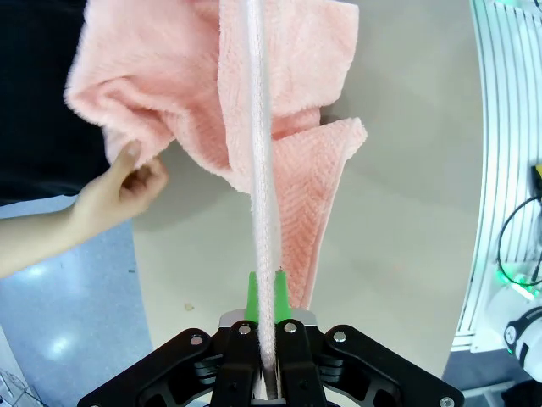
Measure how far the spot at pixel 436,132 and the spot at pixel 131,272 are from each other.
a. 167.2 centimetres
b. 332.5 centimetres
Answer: a. 167.2 centimetres
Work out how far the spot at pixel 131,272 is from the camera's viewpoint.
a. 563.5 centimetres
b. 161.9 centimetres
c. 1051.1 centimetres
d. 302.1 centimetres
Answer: b. 161.9 centimetres
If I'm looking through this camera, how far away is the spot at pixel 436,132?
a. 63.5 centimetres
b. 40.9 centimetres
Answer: b. 40.9 centimetres
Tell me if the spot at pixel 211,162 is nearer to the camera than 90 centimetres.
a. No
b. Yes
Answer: b. Yes
